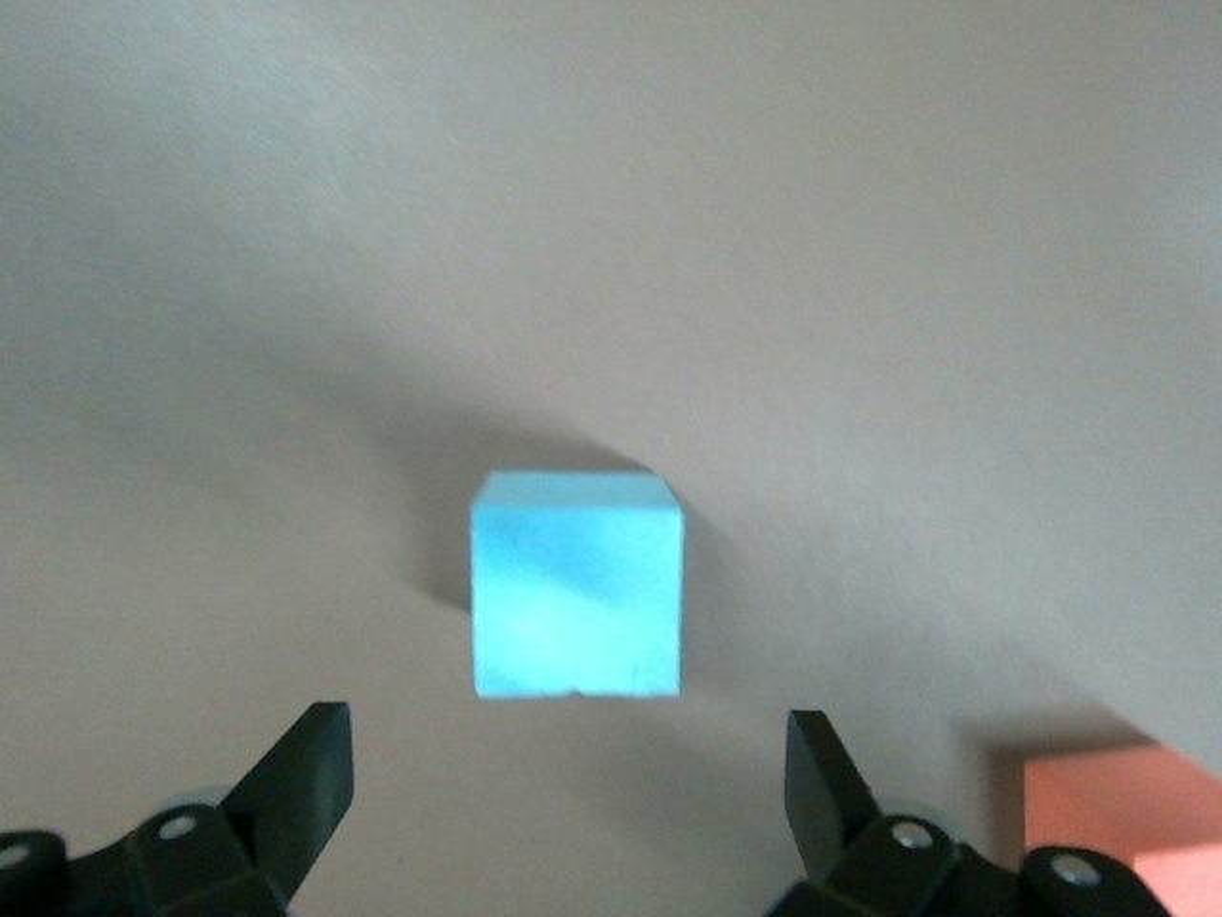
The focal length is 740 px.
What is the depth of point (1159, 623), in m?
0.30
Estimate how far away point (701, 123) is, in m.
0.26
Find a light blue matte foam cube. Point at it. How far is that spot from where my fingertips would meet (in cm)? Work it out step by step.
Where the fingertips would meet: at (570, 746), depth ≈ 16.4 cm
Light blue matte foam cube: at (575, 549), depth ≈ 21.6 cm
Ahead = object depth − fingertip depth = 21.6 − 16.4 = 5.2 cm
Right of the fingertips ≈ -0.2 cm
Down from the fingertips ≈ -3.8 cm
Distance = √(ahead² + right² + down²) = √(5.2² + (-0.2)² + (-3.8)²) = 6.4 cm
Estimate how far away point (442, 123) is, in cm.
24.9
